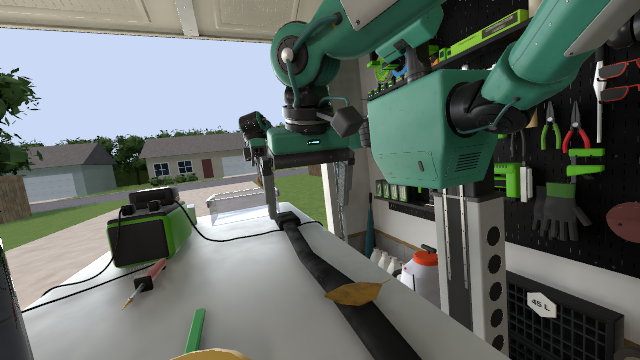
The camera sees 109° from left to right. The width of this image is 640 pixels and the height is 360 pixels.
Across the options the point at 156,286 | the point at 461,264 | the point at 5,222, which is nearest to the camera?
the point at 156,286

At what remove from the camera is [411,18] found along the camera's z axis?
0.227m

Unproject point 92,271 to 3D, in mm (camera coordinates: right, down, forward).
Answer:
(-544, 219, 552)

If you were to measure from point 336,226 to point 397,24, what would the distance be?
1934 mm

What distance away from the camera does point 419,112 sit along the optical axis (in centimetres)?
61.7

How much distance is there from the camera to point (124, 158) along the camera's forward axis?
2856.1 centimetres

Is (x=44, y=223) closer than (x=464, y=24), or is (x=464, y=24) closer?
(x=464, y=24)

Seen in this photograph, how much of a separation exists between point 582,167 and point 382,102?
0.724 m

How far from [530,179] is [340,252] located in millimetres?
943

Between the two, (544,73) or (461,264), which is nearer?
(544,73)

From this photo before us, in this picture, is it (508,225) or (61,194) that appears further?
(61,194)

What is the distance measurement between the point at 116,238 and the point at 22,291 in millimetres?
3887

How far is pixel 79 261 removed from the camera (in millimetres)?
3494

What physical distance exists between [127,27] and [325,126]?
175.8 centimetres

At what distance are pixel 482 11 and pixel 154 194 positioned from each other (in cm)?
150.4

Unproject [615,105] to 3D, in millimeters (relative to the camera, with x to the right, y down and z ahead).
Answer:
(944, -238, 737)

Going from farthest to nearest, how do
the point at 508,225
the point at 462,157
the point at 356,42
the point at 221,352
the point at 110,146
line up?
1. the point at 110,146
2. the point at 508,225
3. the point at 462,157
4. the point at 356,42
5. the point at 221,352

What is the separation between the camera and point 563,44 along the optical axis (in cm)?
31.0

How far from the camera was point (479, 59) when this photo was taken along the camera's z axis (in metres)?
1.096

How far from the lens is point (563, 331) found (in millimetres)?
876

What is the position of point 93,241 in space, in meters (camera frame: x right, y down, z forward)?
(-4.479, 1.216, 4.565)

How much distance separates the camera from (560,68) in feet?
1.122

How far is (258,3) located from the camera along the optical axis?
1418 millimetres
